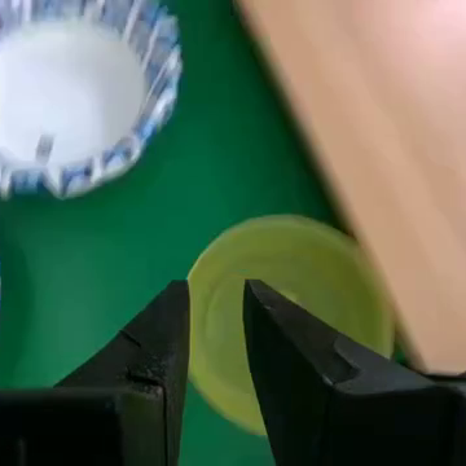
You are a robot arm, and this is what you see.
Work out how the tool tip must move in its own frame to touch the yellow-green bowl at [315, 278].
7.3 centimetres to the right, then 6.6 centimetres down, then 14.8 centimetres forward
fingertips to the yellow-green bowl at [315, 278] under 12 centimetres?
no
